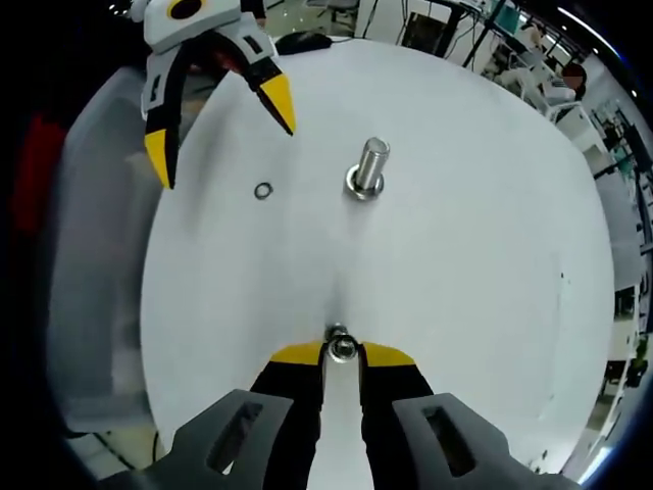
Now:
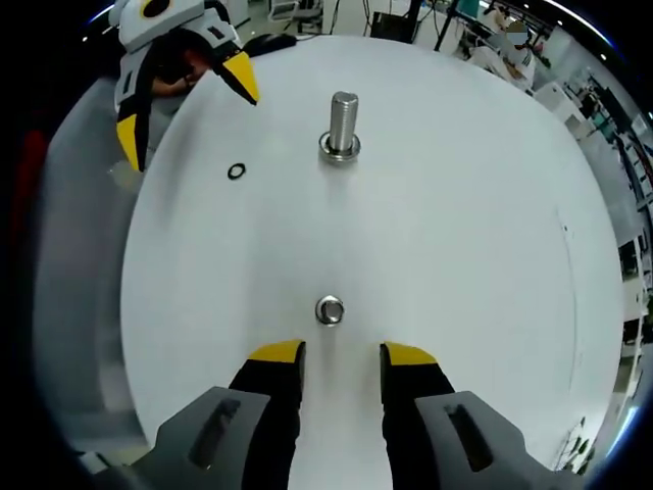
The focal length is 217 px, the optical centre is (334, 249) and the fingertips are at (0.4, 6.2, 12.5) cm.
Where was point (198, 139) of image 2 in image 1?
[224, 145]
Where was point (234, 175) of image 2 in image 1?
[260, 194]
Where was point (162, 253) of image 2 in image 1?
[186, 261]
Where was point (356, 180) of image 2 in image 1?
[376, 215]
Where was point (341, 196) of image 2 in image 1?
[361, 230]
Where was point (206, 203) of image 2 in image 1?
[232, 219]
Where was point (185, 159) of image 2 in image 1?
[211, 166]
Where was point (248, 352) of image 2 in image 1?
[270, 354]
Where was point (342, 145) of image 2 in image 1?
[367, 184]
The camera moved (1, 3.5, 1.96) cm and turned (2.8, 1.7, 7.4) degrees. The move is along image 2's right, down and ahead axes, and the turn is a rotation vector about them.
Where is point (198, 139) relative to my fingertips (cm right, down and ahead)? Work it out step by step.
Same point in image 1: (224, 145)
Lens distortion: too large to triangulate
Estimated depth ≈ 19.2 cm
Right of the camera ≈ -15.8 cm
Down from the camera ≈ -12.9 cm
From the fingertips = (right, down, depth) - fingertips = (-15.8, -12.9, 19.2) - (0.4, 6.2, 12.5) = (-16.2, -19.1, 6.7) cm
Between the fingers? no
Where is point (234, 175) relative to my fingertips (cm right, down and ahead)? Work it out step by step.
Same point in image 1: (260, 194)
Lens distortion: too large to triangulate
Estimated depth ≈ 17.7 cm
Right of the camera ≈ -9.2 cm
Down from the camera ≈ -6.9 cm
From the fingertips = (right, down, depth) - fingertips = (-9.2, -6.9, 17.7) - (0.4, 6.2, 12.5) = (-9.6, -13.1, 5.2) cm
Between the fingers? no
